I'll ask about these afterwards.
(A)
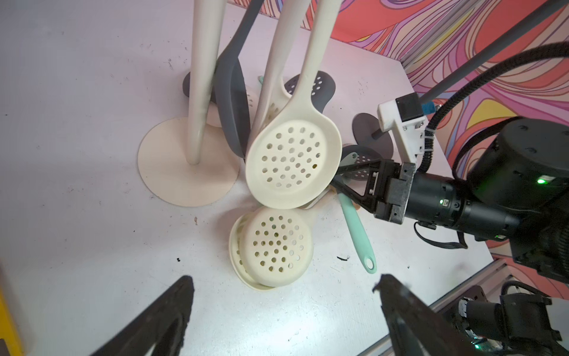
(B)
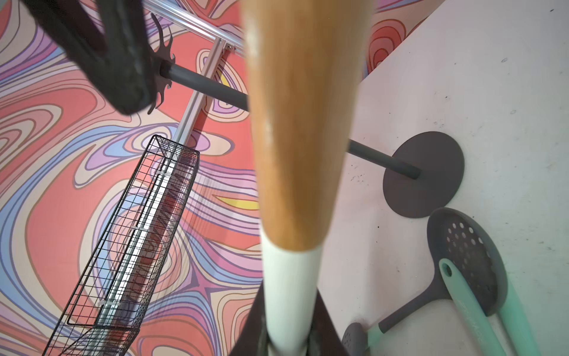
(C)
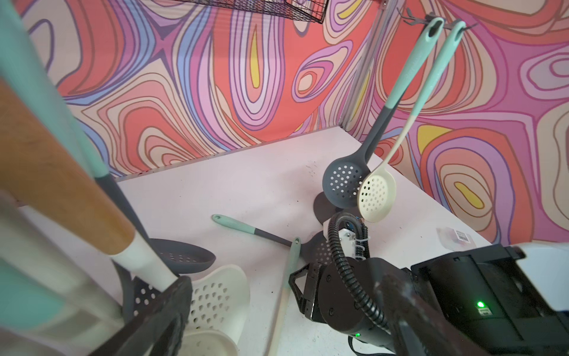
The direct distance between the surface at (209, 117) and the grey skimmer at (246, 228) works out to 33 cm.
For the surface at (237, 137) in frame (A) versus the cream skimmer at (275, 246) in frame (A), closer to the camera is the surface at (237, 137) in frame (A).
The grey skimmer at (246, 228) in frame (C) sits 46 cm from the camera.
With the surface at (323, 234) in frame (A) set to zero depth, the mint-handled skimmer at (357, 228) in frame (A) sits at -9 cm.
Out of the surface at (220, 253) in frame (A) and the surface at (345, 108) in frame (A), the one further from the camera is the surface at (345, 108) in frame (A).
